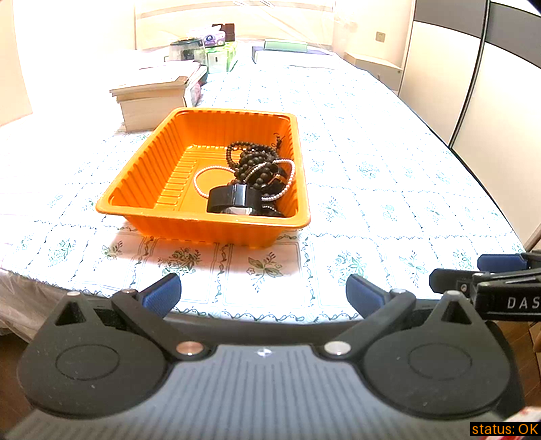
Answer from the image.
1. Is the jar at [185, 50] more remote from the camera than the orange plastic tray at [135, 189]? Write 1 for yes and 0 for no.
1
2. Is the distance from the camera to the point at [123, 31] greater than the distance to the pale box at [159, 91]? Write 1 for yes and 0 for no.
1
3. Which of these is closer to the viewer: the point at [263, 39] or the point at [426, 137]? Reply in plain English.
When the point at [263, 39] and the point at [426, 137] are compared by distance to the camera, the closer is the point at [426, 137].
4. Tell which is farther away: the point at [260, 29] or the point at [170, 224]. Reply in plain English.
In this photo, of the point at [260, 29] and the point at [170, 224], the more distant one is the point at [260, 29].
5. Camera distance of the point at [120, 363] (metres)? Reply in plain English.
From the look of it, the point at [120, 363] is 0.046 m from the camera.
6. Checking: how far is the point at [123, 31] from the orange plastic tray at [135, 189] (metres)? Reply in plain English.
The point at [123, 31] and the orange plastic tray at [135, 189] are 1.965 m apart.
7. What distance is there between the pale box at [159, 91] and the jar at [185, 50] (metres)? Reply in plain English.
The direct distance between the pale box at [159, 91] and the jar at [185, 50] works out to 0.303 m.
